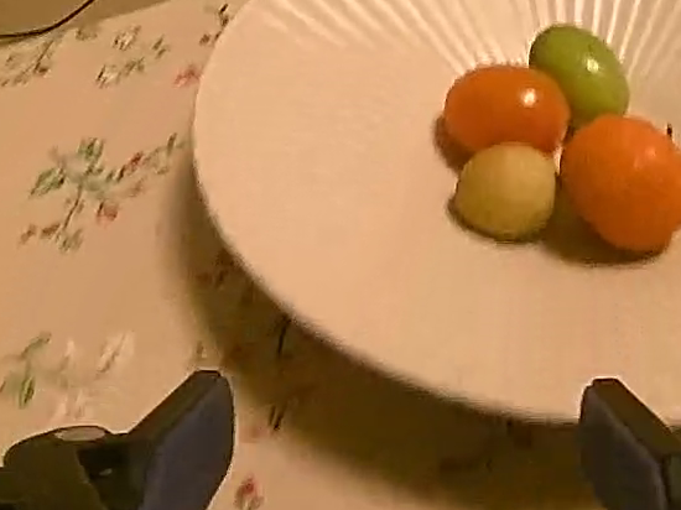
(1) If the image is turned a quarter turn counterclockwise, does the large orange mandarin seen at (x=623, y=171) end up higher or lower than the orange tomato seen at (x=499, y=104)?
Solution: higher
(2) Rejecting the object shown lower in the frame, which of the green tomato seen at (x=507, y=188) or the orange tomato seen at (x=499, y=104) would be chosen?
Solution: the orange tomato
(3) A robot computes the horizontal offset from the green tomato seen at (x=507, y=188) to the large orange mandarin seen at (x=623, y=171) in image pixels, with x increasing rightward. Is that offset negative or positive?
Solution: positive
